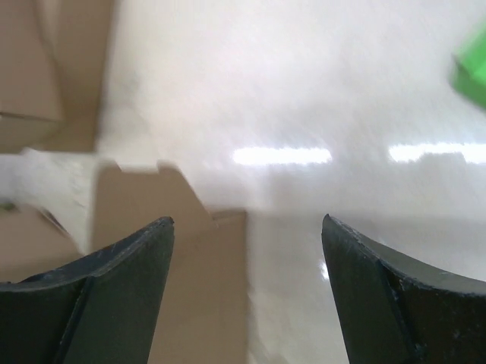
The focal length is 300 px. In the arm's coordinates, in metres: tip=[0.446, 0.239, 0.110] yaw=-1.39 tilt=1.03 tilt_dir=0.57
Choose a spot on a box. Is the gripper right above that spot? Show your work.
Box: at (31, 108)
Spot straight below the gripper: (310, 213)
Offset right in the picture ≈ -0.214 m
Offset up in the picture ≈ 0.091 m
Picture right, in the arm's axes = (cos(yaw), sin(yaw)) = (cos(-1.39), sin(-1.39)) = (0.180, -0.984)
Picture up, in the arm's axes = (-sin(yaw), cos(yaw)) = (0.984, 0.180)
Move = offset right * picture right + offset up * picture up = -0.214 * (0.180, -0.984) + 0.091 * (0.984, 0.180) = (0.051, 0.227) m
New position = tip + move = (0.446, 0.239) + (0.051, 0.227) = (0.497, 0.466) m
Distance to move = sqrt(0.051^2 + 0.227^2) = 0.233 m
Lined up (within 0.02 m)? 0.233 >= 0.02, so no
